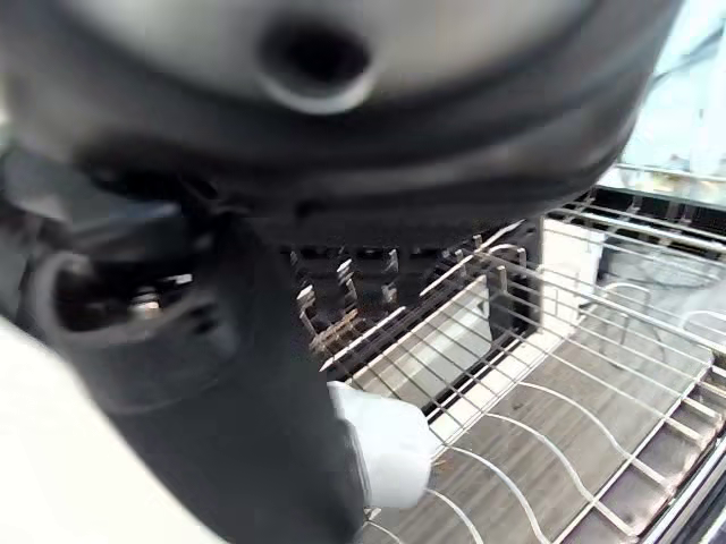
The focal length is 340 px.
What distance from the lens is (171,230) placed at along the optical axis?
0.192 feet

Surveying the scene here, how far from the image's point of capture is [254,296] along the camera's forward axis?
0.223 ft

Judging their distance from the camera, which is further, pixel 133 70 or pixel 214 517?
pixel 214 517

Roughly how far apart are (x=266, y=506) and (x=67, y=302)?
0.197ft

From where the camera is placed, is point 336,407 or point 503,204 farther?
point 336,407

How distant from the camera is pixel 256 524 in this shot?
0.268 feet

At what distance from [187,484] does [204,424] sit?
1.5cm

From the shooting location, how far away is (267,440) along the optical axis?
0.076 m

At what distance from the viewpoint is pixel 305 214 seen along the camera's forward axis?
6.3 cm

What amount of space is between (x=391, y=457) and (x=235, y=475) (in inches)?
2.28

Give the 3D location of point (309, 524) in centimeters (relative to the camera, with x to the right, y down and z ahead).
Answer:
(-1.3, 6.0, 8.6)

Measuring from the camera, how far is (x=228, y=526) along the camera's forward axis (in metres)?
0.080

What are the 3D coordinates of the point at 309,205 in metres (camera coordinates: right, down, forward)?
(-0.009, -0.014, 0.061)

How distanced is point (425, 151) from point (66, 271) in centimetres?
6.4

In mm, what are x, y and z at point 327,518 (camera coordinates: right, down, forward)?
(-9, 60, 88)

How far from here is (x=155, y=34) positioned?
0.039 metres

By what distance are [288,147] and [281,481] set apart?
71mm

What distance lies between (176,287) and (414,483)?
10.2 centimetres

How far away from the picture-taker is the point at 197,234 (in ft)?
0.197

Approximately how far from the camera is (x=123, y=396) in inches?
2.54
